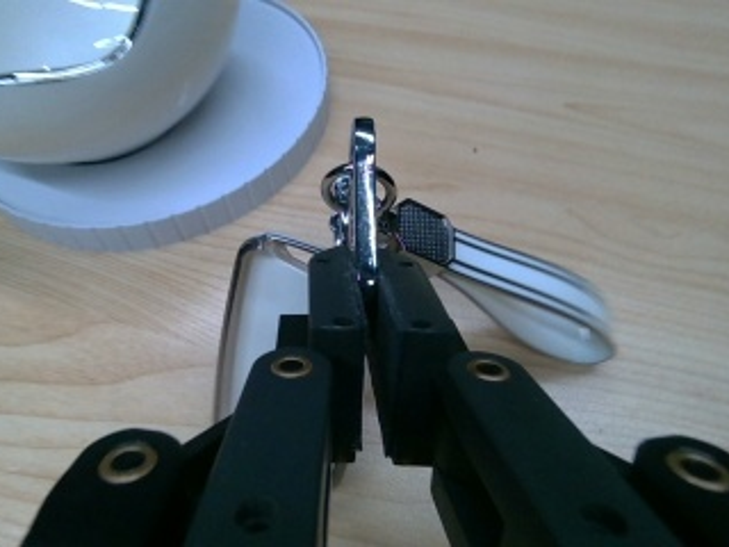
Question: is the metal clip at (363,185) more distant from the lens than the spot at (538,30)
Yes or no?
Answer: no

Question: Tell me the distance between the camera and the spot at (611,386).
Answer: 16.4 centimeters

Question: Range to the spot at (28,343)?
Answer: 16.5 centimeters

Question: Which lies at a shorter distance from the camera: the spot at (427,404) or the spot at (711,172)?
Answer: the spot at (427,404)

